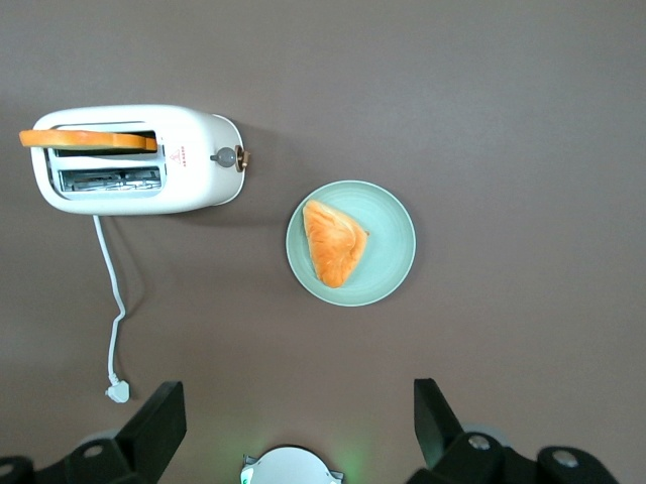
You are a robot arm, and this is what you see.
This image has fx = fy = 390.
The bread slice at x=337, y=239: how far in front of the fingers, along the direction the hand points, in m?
0.424 metres.

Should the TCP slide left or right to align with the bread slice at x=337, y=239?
Right.

